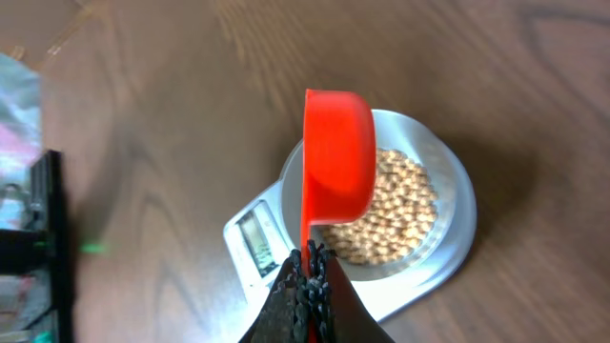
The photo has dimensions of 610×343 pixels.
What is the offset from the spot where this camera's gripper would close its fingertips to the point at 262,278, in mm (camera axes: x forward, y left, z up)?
(194, 37, -67)

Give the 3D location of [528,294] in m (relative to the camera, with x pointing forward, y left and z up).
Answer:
(0.215, -0.159, -0.088)

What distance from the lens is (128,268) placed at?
0.395m

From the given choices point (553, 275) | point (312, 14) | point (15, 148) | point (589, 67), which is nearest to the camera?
point (553, 275)

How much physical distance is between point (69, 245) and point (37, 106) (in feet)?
1.353

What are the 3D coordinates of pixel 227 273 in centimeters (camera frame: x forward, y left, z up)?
(32.7, 7.9, -11.0)

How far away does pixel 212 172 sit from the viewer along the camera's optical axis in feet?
1.261

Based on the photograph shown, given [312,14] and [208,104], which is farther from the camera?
[208,104]

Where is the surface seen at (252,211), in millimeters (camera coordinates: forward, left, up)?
(316, 51, -42)

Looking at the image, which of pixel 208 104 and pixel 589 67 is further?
pixel 208 104

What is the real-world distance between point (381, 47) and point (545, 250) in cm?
24.0

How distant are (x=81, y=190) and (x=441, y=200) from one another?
0.542 metres

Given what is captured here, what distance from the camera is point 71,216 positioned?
0.488 m

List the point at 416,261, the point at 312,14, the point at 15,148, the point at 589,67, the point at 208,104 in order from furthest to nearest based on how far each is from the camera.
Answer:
the point at 15,148 > the point at 208,104 > the point at 312,14 > the point at 589,67 > the point at 416,261

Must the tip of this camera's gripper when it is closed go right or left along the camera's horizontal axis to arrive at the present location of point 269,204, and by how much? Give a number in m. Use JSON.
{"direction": "left", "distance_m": 0.032}

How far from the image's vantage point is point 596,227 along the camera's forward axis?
211mm

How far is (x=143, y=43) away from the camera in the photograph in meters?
0.564

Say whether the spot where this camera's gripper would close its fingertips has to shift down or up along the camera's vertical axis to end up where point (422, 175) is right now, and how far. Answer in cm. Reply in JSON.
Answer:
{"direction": "up", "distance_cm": 3.1}

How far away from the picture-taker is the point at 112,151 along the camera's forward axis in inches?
19.53

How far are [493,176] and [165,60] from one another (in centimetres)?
50.2

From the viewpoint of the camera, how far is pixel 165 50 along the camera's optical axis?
0.524 m

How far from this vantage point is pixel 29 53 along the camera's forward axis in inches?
28.98

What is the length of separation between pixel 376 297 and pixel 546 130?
189 mm

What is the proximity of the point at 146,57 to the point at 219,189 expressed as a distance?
332 mm

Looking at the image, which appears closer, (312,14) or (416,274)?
(416,274)

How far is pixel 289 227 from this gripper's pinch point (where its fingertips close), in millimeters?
129

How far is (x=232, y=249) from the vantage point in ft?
1.041
